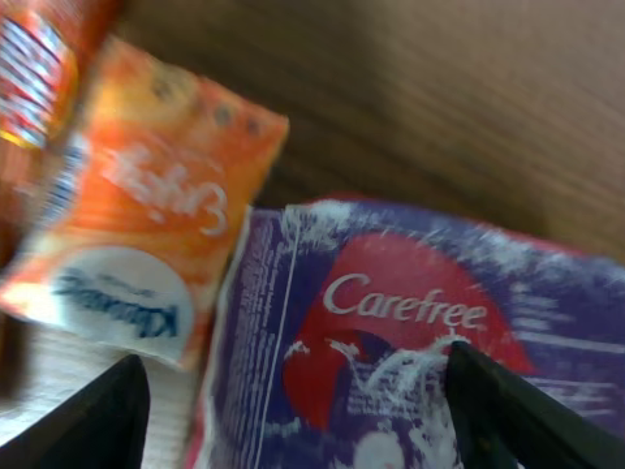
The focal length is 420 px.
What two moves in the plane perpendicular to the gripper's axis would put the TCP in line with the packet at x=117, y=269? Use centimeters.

Shift 3.9 cm to the left and 2.3 cm up.

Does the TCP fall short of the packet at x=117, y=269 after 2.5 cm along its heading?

nope

